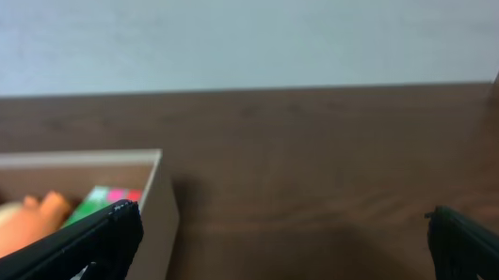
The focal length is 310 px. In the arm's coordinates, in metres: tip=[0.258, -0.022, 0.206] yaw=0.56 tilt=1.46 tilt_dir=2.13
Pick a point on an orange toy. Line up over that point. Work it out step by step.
Orange toy: at (29, 221)
Going straight down, the gripper lands: below the picture
Error right in the picture ≈ -0.224 m
Error up in the picture ≈ 0.115 m
Picture right, in the arm's axes = (cos(yaw), sin(yaw)) = (cos(0.56), sin(0.56)) = (0.847, 0.531)
Picture up, in the arm's axes = (-sin(yaw), cos(yaw)) = (-0.531, 0.847)
Move = error right × picture right + error up × picture up = -0.224 × (0.847, 0.531) + 0.115 × (-0.531, 0.847) = (-0.251, -0.022) m
Target = tip + move = (0.258, -0.022) + (-0.251, -0.022) = (0.007, -0.044) m
Distance to move = √((-0.251)² + (-0.022)²) = 0.252 m
Already lined up (within 0.02 m)? 0.252 ≥ 0.02, so no
